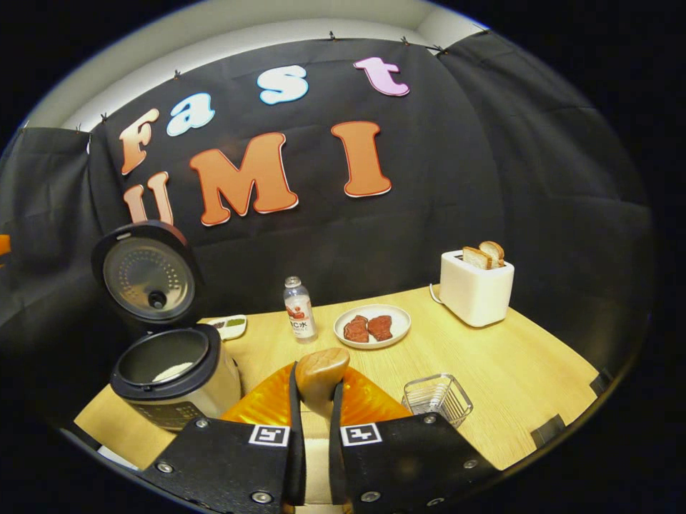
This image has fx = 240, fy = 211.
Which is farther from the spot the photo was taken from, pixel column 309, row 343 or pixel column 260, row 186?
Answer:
Pixel column 260, row 186
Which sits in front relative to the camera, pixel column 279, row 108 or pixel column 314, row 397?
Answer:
Pixel column 314, row 397
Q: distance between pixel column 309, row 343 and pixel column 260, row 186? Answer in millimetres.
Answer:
Approx. 569mm
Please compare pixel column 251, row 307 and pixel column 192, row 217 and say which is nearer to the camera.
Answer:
Pixel column 192, row 217
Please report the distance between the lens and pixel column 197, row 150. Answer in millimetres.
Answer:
Approx. 622mm
